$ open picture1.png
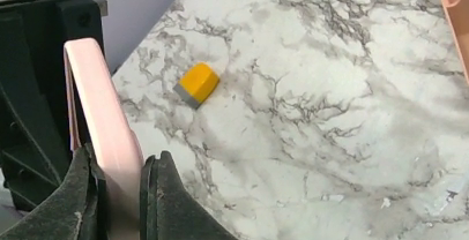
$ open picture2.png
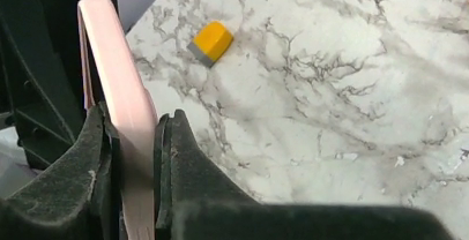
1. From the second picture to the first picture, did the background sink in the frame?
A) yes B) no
A
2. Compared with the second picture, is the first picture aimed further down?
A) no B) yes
A
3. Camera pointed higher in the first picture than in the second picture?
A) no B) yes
B
